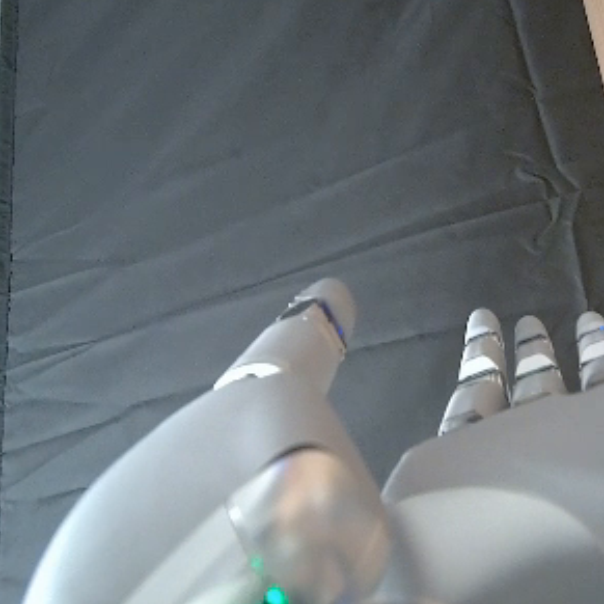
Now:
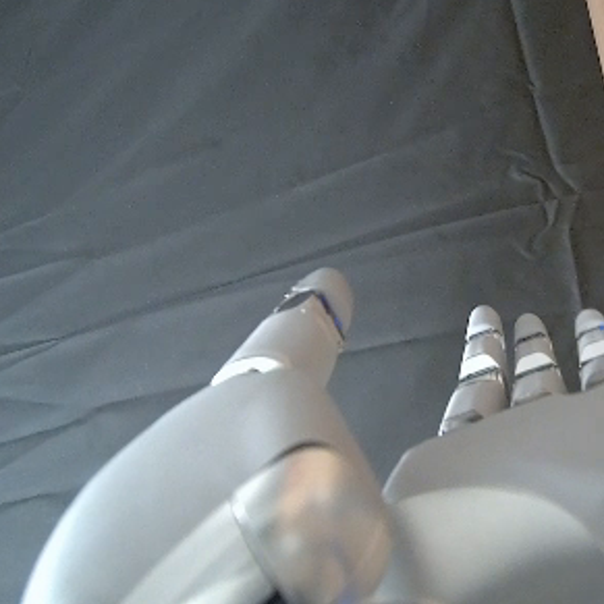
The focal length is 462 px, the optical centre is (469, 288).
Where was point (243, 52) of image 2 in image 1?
[257, 64]
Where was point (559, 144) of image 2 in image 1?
[560, 144]
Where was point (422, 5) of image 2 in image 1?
[426, 13]
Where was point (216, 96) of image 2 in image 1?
[233, 107]
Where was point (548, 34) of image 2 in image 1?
[548, 38]
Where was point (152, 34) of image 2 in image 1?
[168, 48]
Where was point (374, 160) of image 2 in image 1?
[385, 165]
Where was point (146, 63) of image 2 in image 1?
[163, 76]
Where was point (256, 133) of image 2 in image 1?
[272, 142]
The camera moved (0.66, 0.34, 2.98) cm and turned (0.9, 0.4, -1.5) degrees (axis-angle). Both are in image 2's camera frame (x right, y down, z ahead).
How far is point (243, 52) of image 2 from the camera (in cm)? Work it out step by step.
Same point in image 1: (257, 64)
Lens distortion: small, but non-square pixels can throw off triangulation
Depth ≈ 58.9 cm
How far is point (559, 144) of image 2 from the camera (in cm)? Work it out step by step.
Same point in image 1: (560, 144)
Lens distortion: small, but non-square pixels can throw off triangulation
Depth ≈ 48.9 cm
